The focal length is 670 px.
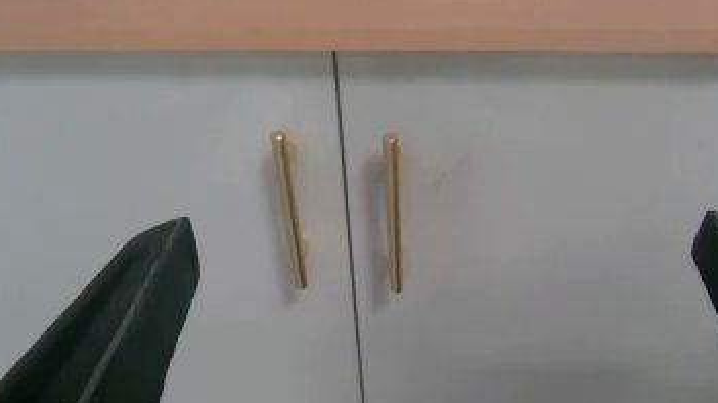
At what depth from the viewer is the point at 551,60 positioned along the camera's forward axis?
0.44 metres

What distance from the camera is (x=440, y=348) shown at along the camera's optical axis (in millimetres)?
617

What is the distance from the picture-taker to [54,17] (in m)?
0.46

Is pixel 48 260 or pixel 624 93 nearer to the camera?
pixel 624 93

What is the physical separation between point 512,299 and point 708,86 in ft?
0.76

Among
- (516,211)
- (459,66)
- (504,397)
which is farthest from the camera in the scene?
(504,397)

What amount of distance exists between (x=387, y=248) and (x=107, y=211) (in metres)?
0.22

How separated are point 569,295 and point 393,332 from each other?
0.16 metres

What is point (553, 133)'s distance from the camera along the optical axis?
1.562ft

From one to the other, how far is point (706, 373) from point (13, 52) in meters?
0.63

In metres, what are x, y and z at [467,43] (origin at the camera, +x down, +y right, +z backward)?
(-0.098, 0.068, -0.429)

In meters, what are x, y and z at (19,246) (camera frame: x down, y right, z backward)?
(0.038, -0.278, -0.565)

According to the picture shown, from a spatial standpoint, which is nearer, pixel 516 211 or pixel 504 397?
pixel 516 211

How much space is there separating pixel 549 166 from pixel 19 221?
1.363ft

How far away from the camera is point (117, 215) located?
54.1 centimetres

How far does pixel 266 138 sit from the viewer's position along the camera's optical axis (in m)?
0.49

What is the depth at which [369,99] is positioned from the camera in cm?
47.0

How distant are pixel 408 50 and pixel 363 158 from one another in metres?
0.10

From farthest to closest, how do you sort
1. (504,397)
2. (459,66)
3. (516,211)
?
(504,397), (516,211), (459,66)

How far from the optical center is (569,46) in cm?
42.6

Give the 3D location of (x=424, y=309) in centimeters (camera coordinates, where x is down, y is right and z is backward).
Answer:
(9.6, 5.8, -58.9)

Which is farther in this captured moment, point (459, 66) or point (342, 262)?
point (342, 262)

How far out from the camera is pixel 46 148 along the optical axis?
50.8 cm
